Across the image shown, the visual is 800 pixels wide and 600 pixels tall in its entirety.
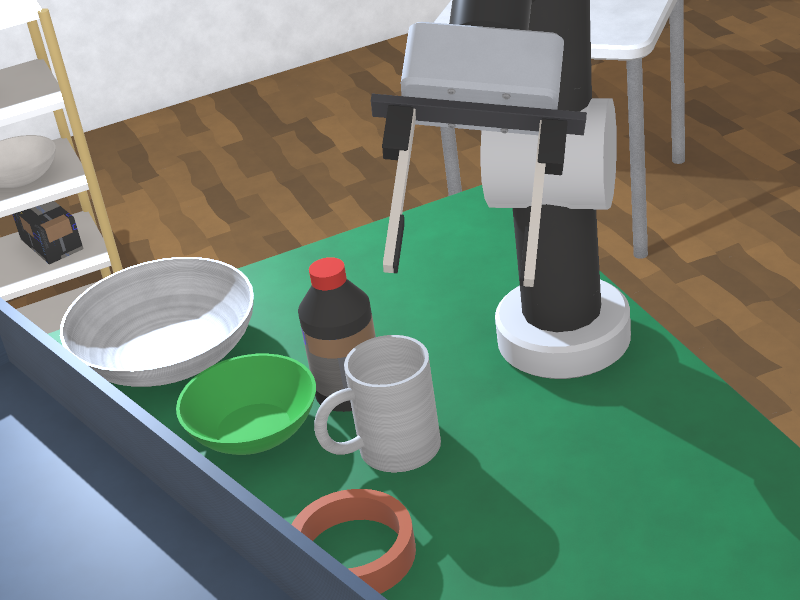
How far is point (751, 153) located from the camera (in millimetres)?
3047

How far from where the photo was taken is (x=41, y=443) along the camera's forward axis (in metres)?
1.222

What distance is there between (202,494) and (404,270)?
1.263 feet

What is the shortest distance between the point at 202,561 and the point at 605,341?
0.387m

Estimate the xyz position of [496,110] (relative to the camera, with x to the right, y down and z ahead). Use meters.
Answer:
(0.060, -0.118, 0.867)

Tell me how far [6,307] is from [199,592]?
376 millimetres

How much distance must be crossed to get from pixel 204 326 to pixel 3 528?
290 mm

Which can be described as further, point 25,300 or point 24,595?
point 25,300

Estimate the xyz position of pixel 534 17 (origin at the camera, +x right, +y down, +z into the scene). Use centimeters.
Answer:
(10.3, -21.7, 106.8)

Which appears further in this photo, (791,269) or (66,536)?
(791,269)

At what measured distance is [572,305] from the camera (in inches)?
46.88

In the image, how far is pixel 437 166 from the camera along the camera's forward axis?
3.176 m

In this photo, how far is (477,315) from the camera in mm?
1303

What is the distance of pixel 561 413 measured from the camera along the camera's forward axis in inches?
46.12

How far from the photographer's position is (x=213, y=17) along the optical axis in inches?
139.70

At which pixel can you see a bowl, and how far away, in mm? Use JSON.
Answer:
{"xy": [159, 320], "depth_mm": 1354}

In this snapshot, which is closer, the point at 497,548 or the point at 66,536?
the point at 497,548

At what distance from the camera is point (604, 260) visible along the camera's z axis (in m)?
2.778
